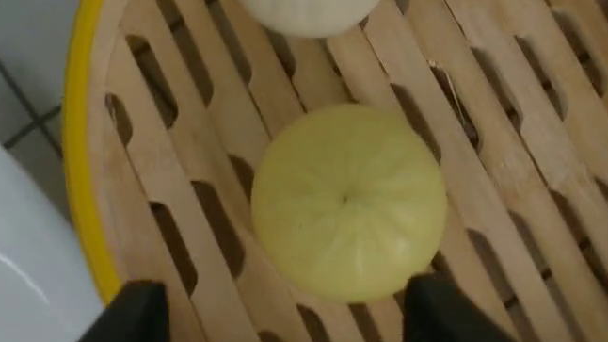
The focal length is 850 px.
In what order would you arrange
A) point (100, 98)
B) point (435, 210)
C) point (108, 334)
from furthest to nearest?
point (100, 98), point (435, 210), point (108, 334)

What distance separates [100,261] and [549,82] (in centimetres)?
15.1

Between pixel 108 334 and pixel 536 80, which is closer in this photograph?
pixel 108 334

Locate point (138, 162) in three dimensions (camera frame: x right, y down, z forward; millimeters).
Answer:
(-52, -3, 268)

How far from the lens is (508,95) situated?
27.5cm

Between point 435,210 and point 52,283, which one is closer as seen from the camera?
point 435,210

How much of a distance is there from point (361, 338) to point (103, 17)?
0.123 meters

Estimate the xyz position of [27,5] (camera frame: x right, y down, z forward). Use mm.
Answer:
(-105, -63, 317)

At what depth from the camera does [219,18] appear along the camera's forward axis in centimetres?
28.1

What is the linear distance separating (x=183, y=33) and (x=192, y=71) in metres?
0.013

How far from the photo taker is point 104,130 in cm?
26.7

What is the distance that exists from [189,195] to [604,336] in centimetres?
12.9

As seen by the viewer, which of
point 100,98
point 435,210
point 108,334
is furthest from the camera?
point 100,98

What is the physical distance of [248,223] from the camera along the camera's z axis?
0.264 m

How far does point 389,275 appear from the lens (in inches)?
9.17

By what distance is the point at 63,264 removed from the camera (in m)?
0.279

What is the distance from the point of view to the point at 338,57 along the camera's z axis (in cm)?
27.4

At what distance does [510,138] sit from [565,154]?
0.66 inches

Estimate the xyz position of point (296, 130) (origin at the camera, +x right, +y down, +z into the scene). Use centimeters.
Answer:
(-0.2, -1.2, 24.3)

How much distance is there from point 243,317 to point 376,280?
0.160 feet

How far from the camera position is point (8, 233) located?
28.4 centimetres

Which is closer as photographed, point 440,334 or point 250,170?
point 440,334

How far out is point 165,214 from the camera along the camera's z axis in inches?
10.70
